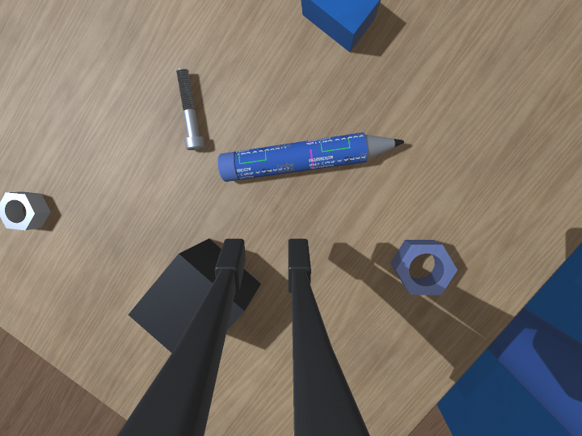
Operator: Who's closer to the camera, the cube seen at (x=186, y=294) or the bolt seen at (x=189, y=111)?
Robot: the cube
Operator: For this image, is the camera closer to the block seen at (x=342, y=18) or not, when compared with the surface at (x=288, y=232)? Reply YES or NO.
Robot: YES
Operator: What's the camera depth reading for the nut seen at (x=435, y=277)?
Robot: approx. 8.2 inches
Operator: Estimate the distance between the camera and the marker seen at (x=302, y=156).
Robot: approx. 7.8 inches
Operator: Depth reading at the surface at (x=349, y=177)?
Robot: approx. 8.5 inches
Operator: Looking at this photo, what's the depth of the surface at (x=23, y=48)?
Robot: approx. 8.9 inches
